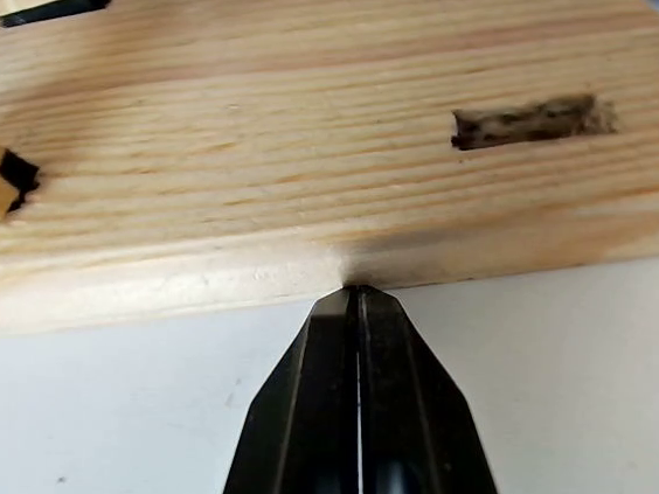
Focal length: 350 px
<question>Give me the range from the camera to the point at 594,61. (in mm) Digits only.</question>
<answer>99</answer>
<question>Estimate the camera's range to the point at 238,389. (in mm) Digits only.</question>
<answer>92</answer>
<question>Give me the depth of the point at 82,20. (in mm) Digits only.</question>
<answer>137</answer>
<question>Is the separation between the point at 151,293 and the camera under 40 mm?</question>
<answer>No.</answer>
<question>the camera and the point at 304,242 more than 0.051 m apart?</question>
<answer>Yes.</answer>
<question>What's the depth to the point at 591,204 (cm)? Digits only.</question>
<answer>8.0</answer>
